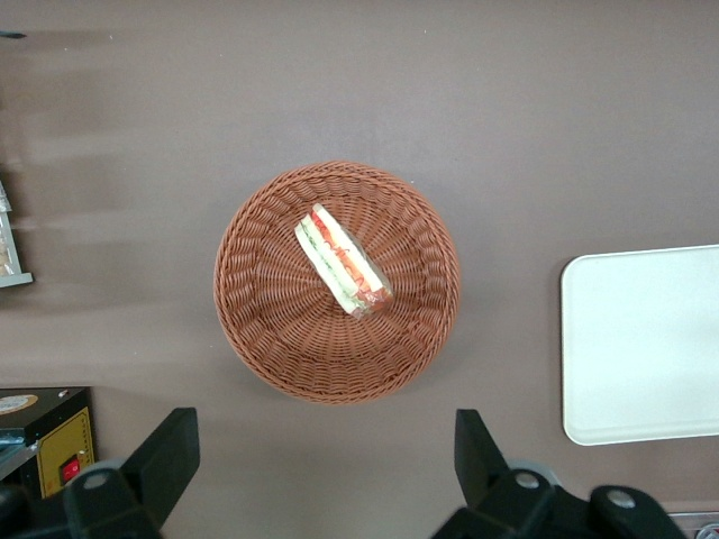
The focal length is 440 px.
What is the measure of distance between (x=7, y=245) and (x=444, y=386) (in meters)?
0.585

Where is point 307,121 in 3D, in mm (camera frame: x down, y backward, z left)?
(-192, -544, 69)

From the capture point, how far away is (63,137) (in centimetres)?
54.5

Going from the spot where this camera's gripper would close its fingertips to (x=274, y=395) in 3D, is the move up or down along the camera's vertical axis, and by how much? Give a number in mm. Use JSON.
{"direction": "down", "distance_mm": 112}

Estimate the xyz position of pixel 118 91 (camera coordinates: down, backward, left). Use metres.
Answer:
(-0.229, -0.538, 0.303)

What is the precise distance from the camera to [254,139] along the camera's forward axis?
54.7 cm

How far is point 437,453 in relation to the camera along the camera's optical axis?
1.995ft

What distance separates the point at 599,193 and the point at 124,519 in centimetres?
61.1

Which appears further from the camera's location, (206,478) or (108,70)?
(206,478)

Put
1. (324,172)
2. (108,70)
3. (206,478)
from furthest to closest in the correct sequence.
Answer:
(206,478), (108,70), (324,172)

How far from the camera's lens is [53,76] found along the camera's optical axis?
535 millimetres

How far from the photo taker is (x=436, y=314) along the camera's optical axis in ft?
1.755

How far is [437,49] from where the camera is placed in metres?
0.534

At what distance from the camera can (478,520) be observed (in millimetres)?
84

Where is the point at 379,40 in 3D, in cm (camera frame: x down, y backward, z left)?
(-28.8, -53.2, -2.0)

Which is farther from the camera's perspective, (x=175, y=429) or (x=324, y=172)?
(x=324, y=172)

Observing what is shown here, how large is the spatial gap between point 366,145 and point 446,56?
145mm

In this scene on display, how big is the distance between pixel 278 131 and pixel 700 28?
53.3 cm

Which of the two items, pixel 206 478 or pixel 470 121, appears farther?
pixel 206 478

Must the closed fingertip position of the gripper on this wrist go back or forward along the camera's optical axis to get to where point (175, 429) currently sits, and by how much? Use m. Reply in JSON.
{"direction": "back", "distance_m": 0.033}

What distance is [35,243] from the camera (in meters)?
0.563

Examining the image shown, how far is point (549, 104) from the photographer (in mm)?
544

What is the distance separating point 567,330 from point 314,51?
1.599 ft

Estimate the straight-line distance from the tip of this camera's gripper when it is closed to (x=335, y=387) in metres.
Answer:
0.396

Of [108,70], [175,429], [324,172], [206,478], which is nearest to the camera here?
[175,429]

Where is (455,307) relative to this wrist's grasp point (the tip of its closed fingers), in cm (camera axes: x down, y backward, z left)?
(-1.5, -35.6, -12.3)

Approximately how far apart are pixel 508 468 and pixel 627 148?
572 millimetres
